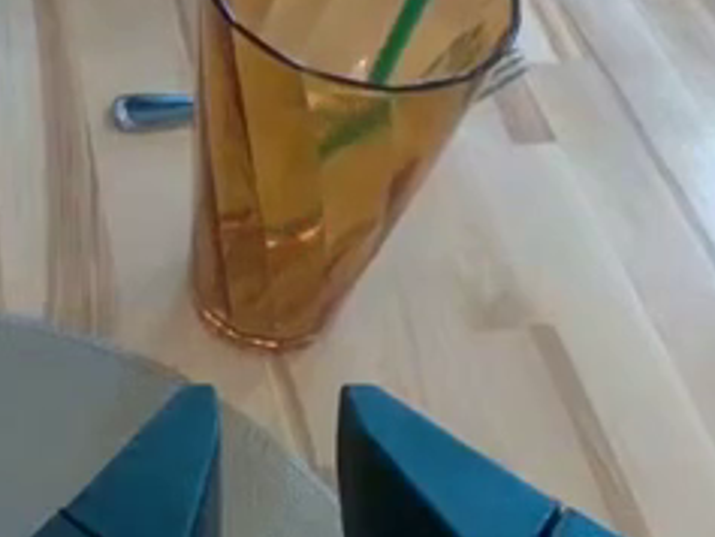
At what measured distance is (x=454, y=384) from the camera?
1.292ft

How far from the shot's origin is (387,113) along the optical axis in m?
0.26

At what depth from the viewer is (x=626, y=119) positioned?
0.51 meters

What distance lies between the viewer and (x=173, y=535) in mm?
70

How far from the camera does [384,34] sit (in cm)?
32.9

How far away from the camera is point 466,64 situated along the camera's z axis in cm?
28.9

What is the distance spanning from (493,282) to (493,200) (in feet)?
0.15

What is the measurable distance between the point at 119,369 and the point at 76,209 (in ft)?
0.25

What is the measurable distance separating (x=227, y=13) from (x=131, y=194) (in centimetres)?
16.5

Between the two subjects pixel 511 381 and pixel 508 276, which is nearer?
pixel 511 381

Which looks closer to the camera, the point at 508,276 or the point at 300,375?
the point at 300,375

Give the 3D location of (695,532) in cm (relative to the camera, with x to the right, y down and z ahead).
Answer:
(12.2, 9.7, 38.3)

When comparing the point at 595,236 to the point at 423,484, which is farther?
the point at 595,236

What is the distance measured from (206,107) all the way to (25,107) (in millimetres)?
166

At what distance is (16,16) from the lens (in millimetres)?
452

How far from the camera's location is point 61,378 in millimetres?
351

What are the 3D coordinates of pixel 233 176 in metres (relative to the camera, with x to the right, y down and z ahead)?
(-0.038, -0.028, 0.297)

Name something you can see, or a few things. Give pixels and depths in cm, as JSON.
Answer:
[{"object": "amber tumbler", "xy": [339, 104], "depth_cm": 25.9}]
